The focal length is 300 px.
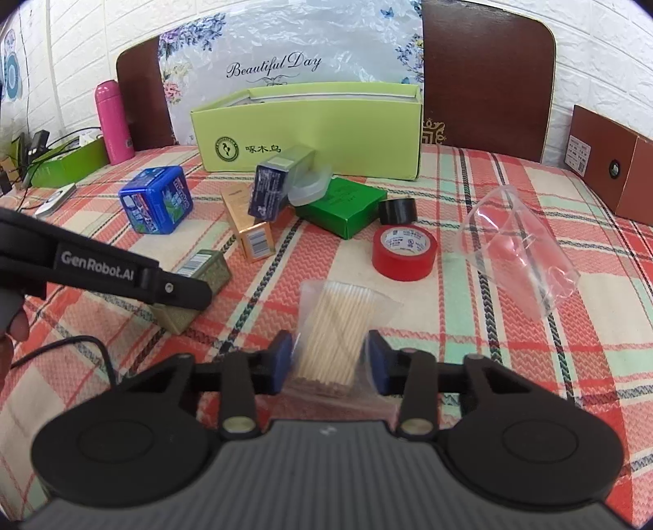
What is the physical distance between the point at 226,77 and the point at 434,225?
0.444m

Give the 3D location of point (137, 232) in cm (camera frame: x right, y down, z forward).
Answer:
(-20.6, -3.4, 28.4)

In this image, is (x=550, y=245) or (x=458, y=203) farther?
(x=458, y=203)

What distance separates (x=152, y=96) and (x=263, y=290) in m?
0.578

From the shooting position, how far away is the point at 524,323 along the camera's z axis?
6.59 inches

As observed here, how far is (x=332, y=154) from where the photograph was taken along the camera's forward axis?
323 mm

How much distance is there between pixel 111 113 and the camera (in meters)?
0.474

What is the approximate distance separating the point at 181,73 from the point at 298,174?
17.52 inches

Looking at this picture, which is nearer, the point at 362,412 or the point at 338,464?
the point at 338,464

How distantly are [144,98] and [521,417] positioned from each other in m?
0.747

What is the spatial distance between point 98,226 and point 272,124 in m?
0.253

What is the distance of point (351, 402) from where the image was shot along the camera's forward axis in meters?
0.125

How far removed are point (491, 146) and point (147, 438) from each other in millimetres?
518

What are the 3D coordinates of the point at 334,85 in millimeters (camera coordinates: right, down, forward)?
(12, -270, 406)

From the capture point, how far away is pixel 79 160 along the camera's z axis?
1.543 feet

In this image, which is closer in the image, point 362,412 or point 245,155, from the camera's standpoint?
point 362,412

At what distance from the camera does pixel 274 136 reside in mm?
324

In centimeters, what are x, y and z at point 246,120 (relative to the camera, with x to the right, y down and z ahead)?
(-9.4, -16.7, 31.8)

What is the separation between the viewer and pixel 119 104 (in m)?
0.479

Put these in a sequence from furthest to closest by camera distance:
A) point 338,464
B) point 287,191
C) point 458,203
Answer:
1. point 458,203
2. point 287,191
3. point 338,464

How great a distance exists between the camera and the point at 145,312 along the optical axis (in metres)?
0.191

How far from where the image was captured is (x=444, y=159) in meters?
0.363

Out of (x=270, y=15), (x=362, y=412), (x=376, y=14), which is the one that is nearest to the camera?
(x=362, y=412)
